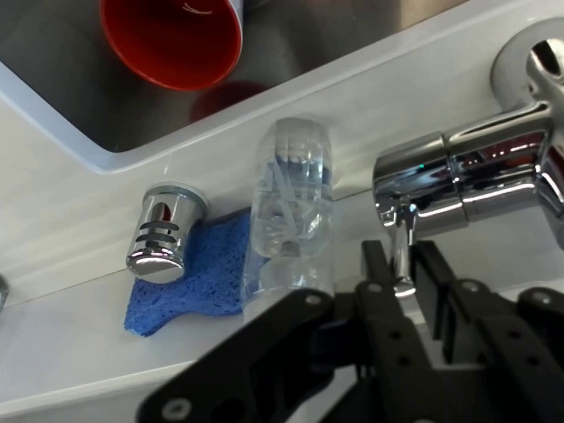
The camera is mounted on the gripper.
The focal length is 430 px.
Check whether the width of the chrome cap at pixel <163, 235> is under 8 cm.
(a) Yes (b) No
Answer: a
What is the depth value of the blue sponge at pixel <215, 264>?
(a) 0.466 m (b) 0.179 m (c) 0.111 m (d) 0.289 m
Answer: d
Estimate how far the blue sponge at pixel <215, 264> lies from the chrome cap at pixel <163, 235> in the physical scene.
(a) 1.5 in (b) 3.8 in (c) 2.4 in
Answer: a
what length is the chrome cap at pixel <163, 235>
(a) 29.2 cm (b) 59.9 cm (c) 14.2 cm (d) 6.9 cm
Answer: d
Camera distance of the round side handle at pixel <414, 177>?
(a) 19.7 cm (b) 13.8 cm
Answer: a
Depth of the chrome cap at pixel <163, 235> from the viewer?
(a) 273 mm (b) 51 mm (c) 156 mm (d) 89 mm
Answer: a
